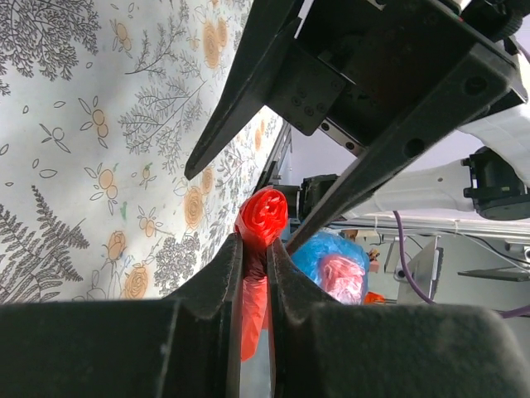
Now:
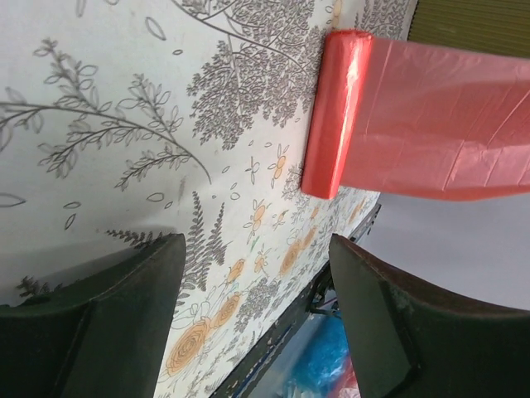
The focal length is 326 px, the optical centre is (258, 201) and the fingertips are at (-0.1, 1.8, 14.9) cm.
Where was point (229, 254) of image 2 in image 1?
[92, 233]
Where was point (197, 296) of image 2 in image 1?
[74, 288]
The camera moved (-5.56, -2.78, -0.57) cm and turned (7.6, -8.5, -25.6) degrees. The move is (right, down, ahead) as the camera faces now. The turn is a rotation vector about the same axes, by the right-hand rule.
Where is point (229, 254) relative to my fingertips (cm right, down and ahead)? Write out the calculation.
Match in image 1: (92, 233)
Lens distortion: small
Corrected for the turn = (92, 233) rotated by (-7.6, 8.5, 25.6) degrees = (140, 211)
Disparity in x = 140 - 229 = -89 px
Pixels from centre = 140 - 258 = -118 px
Depth = (focal length × move right - pixels from centre × move ahead) / disparity = (326 × (-5.56) - (-118) × (-0.57)) / (-89) = (-1812.56 - 67.26) / (-89) = -1879.82 / (-89) = 21.1 cm
Right of the camera = (x - centre x) × depth / focal length = (229 - 258) × 21.1 / 326 = -1.9 cm
Down from the camera = (y - centre y) × depth / focal length = (254 - 201) × 21.1 / 326 = 3.4 cm
Offset = (right, down, depth) - fingertips = (-1.9, 3.4, 21.1) - (-0.1, 1.8, 14.9) = (-1.8, 1.6, 6.2) cm
If I closed now, would that point be between the fingertips? no
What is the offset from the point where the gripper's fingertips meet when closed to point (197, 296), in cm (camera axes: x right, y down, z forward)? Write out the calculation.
Match in image 1: (74, 288)
Lens distortion: small
Corrected for the turn = (74, 288) rotated by (-7.6, 8.5, 25.6) degrees = (101, 251)
Disparity in x = 101 - 197 = -96 px
Pixels from centre = 101 - 258 = -157 px
Depth = (focal length × move right - pixels from centre × move ahead) / disparity = (326 × (-5.56) - (-157) × (-0.57)) / (-96) = (-1812.56 - 89.49) / (-96) = -1902.05 / (-96) = 19.8 cm
Right of the camera = (x - centre x) × depth / focal length = (197 - 258) × 19.8 / 326 = -3.7 cm
Down from the camera = (y - centre y) × depth / focal length = (296 - 201) × 19.8 / 326 = 5.8 cm
Offset = (right, down, depth) - fingertips = (-3.7, 5.8, 19.8) - (-0.1, 1.8, 14.9) = (-3.6, 4.0, 4.9) cm
If I closed now, would that point be between the fingertips? no
